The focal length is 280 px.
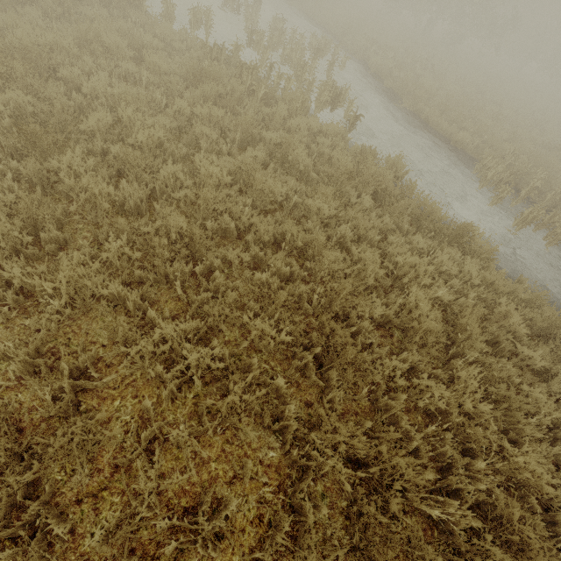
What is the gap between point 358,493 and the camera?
2.69 metres

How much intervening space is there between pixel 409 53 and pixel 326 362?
2019cm

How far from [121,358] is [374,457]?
3035mm

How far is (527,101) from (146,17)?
25652 millimetres

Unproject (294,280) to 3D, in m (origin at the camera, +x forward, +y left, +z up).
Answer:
(4.19, -0.22, 0.01)

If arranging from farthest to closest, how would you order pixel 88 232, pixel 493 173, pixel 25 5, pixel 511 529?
pixel 493 173 > pixel 25 5 > pixel 88 232 > pixel 511 529

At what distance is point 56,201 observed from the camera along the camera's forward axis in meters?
3.97

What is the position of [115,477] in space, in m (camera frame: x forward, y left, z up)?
(2.41, 1.42, -1.69)

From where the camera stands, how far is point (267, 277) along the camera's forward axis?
395 centimetres

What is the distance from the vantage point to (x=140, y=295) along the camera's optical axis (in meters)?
3.31

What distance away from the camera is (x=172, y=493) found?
2504 mm

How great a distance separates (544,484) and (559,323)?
10.6ft

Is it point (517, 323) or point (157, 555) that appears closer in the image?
point (157, 555)

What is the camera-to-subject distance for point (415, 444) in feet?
10.3

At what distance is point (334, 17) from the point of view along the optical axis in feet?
59.7

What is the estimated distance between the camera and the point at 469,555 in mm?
2791

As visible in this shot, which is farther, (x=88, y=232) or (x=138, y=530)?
(x=88, y=232)

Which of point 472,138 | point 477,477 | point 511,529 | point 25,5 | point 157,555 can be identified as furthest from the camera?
point 472,138

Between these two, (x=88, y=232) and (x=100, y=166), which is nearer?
(x=88, y=232)

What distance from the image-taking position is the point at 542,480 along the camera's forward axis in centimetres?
334

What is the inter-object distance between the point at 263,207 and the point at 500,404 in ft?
15.4

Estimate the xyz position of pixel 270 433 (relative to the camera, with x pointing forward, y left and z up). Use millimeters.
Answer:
(3023, 109, -1649)

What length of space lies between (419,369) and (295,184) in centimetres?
394
